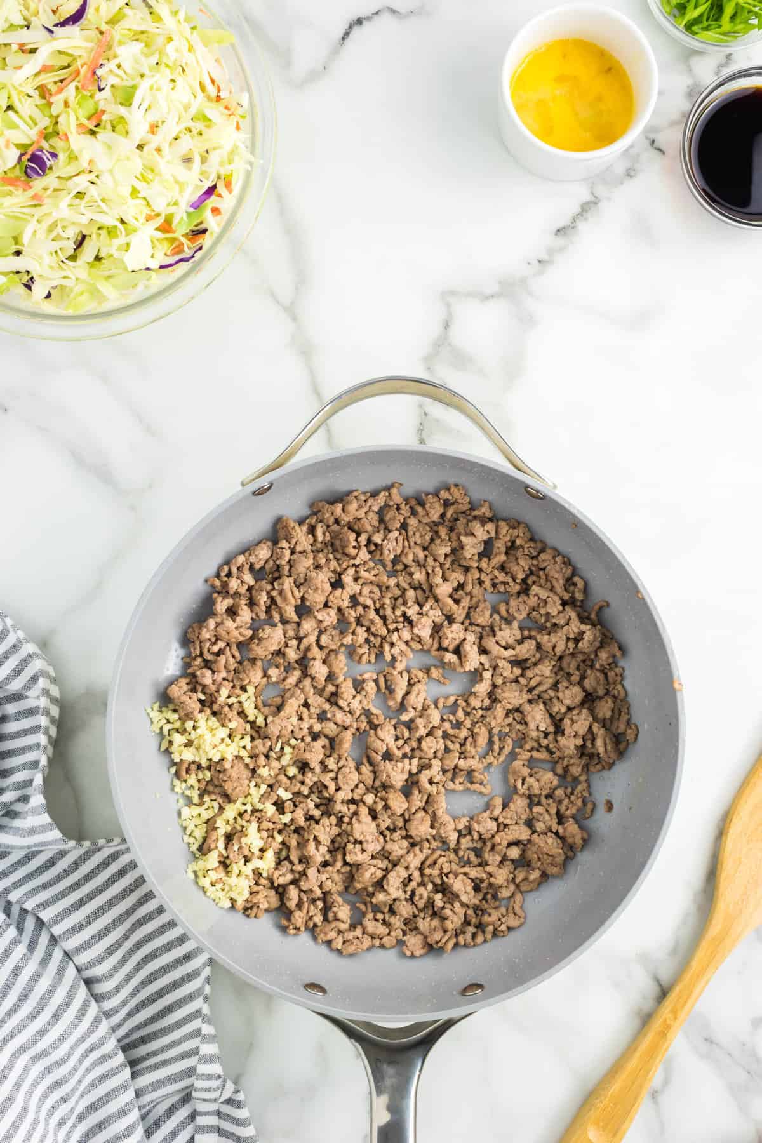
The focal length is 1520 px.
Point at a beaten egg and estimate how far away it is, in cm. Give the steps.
Pixel: (573, 95)
Endpoints: (514, 72), (632, 119)
Size in pixels = sqrt((632 - 514)^2 + (119 - 72)^2) = 127 px
Physical size: about 6.6 cm
Depth = focal length * physical size / size in pixels = 1520 * 6.6 / 127 = 79.0 cm
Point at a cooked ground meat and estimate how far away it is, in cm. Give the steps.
Pixel: (414, 738)
Endpoints: (369, 495), (448, 948)
Size in pixels = sqrt((448 - 369)^2 + (948 - 495)^2) = 460 px
Physical size: about 24.1 cm
Depth = focal length * physical size / size in pixels = 1520 * 24.1 / 460 = 79.6 cm
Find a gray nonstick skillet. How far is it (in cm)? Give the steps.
Pixel: (546, 909)
Endpoints: (364, 388), (409, 1137)
Size in pixels = sqrt((409 - 364)^2 + (1137 - 388)^2) = 750 px
Physical size: about 38.9 cm
Depth = focal length * physical size / size in pixels = 1520 * 38.9 / 750 = 78.8 cm
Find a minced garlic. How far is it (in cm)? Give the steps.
Pixel: (228, 817)
Endpoints: (201, 714), (242, 907)
Size in pixels = sqrt((242 - 201)^2 + (907 - 714)^2) = 197 px
Physical size: about 10.2 cm
Depth = focal length * physical size / size in pixels = 1520 * 10.2 / 197 = 78.7 cm
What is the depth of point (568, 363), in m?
0.824
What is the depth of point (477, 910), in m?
0.797
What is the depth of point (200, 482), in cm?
81.8
